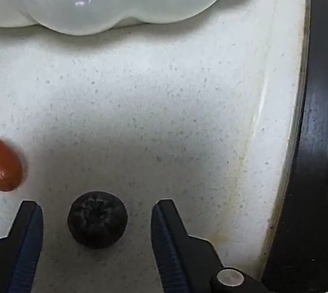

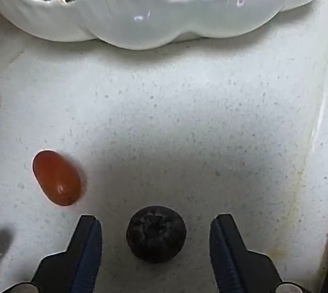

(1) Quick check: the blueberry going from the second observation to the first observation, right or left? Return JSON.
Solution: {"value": "left"}
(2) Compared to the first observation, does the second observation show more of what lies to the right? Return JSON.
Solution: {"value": "no"}
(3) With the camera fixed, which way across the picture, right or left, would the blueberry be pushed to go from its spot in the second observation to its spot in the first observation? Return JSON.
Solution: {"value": "left"}
